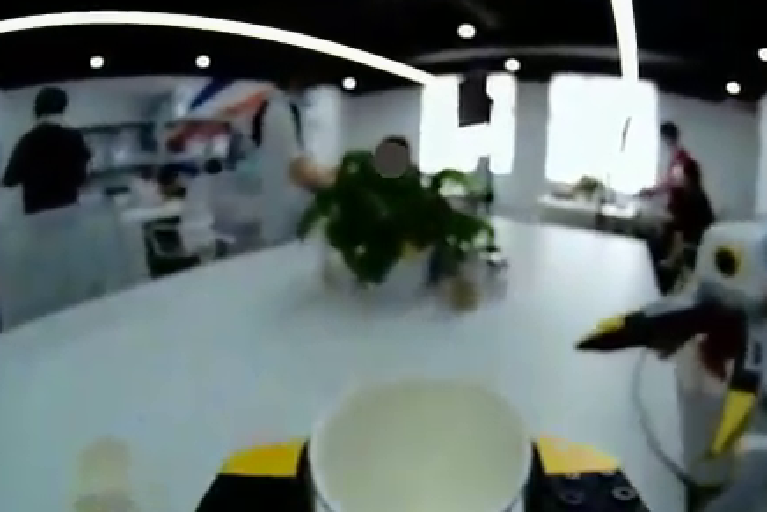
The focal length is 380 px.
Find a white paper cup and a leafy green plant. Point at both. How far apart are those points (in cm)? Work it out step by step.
White paper cup: at (419, 461), depth ≈ 9.3 cm
Leafy green plant: at (377, 219), depth ≈ 65.7 cm
Difference in the image plane ≈ 17.2 cm
Depth difference = 65.7 − 9.3 = 56.4 cm
Straight-line distance = √(difference in the image plane² + depth difference²) = √(17.2² + 56.4²) = 59.0 cm
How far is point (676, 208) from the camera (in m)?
2.39
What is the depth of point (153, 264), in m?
2.23
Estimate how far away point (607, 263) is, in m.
1.15
